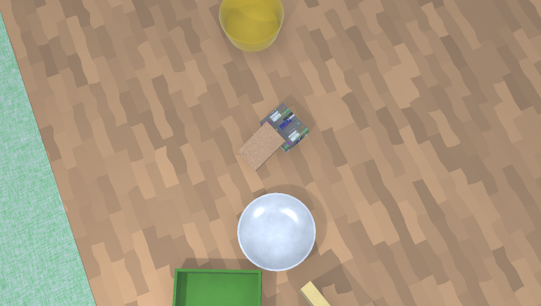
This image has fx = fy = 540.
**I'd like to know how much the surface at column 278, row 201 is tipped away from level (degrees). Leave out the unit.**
46

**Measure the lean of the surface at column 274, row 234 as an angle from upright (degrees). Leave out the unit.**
90

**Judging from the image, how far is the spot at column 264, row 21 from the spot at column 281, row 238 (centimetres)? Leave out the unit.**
44

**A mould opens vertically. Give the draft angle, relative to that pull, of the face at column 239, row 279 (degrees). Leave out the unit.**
90

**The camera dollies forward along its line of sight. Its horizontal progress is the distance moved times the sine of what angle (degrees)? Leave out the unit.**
16

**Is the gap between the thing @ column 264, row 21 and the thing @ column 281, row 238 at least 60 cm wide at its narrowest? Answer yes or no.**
no

